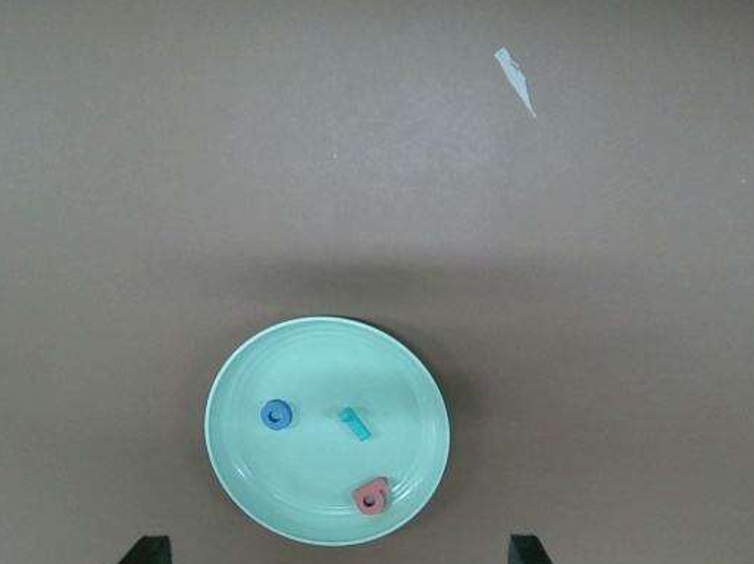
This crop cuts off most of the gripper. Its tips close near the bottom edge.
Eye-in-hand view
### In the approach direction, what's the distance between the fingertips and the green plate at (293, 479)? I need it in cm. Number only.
32.0

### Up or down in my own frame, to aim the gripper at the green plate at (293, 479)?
down

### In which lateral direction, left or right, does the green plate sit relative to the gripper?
left

